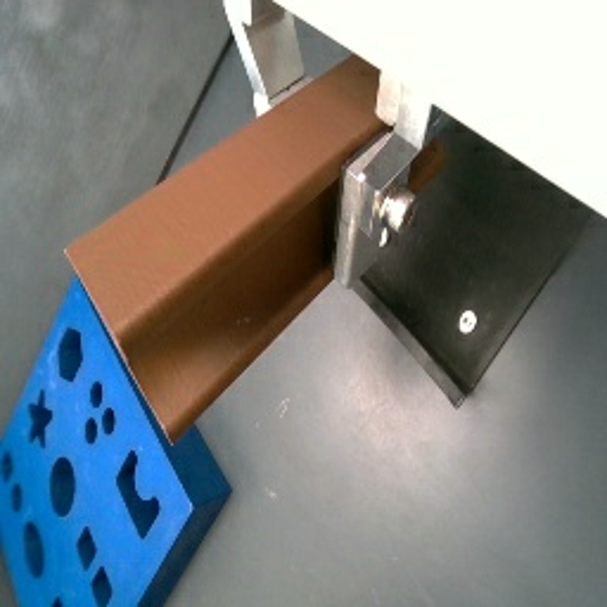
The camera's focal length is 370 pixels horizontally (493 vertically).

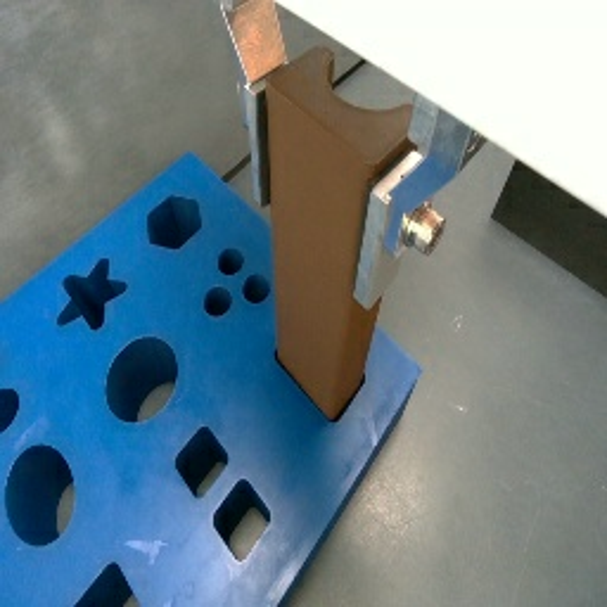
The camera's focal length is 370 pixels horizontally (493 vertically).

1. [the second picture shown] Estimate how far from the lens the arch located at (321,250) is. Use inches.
5.7in
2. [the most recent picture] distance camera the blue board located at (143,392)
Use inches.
10.6in
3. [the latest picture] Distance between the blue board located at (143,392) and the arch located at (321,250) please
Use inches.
7.3in
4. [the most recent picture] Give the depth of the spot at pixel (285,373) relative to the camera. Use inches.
8.9in
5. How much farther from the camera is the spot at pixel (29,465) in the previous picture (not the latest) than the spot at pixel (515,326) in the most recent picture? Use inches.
3.7in
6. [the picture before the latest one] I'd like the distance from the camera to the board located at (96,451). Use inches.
13.6in
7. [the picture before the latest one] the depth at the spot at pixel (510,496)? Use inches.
9.2in
